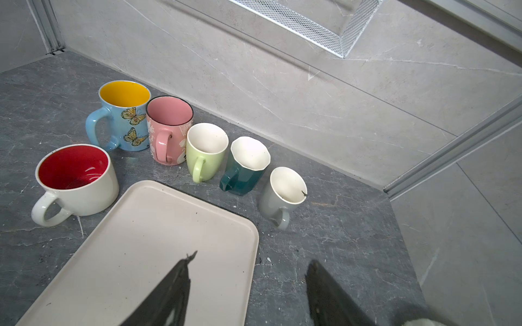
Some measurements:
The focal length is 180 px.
Along the direction of approach, how far does the grey mug lie ahead of the tips? I need it in millimeters.
Approximately 217 mm

Fingertips to the beige tray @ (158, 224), what's the distance? I need it in millimeters.
Approximately 301 mm

Which side of the fingers is the grey mug on, and how far over? I need it in millimeters.
Right: 53 mm

